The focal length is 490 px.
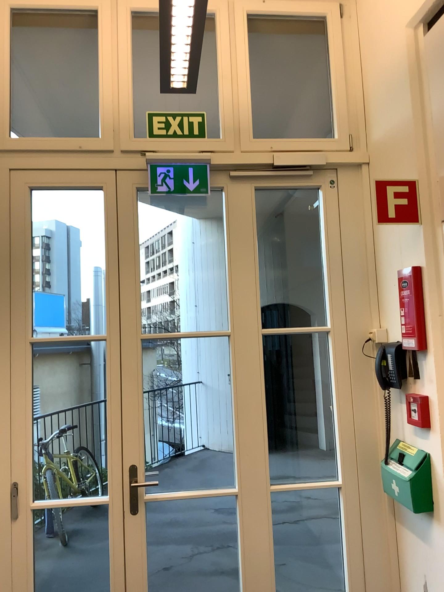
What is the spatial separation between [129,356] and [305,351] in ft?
7.24

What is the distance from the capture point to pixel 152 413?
4816 mm

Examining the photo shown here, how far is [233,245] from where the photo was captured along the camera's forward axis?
2.56 metres

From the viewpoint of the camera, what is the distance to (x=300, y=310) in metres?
4.34

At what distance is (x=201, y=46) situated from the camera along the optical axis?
2590 mm

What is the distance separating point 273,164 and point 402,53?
775 mm

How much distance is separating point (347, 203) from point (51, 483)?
2.91 metres

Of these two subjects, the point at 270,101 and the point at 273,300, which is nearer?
the point at 270,101

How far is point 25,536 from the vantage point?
2309mm

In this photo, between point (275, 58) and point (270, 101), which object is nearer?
point (275, 58)

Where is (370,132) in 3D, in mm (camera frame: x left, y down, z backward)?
(-772, -818, -2557)

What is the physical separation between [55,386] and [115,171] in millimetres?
2235

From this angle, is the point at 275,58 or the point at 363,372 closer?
the point at 363,372

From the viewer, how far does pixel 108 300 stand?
2.48 meters

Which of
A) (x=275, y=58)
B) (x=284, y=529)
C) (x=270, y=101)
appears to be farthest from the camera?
(x=284, y=529)

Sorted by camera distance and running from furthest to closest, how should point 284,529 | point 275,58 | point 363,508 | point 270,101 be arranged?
1. point 284,529
2. point 270,101
3. point 275,58
4. point 363,508

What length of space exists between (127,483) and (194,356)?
8.35 feet

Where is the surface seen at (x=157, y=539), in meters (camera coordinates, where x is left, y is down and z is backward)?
(0.54, 2.10, -4.16)

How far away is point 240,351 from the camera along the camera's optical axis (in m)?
2.50

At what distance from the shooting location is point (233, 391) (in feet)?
8.20

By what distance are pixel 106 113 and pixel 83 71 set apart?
1.00 metres

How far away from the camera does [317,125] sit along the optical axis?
384cm

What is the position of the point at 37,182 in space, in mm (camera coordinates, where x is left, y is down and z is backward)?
(926, -538, -2484)
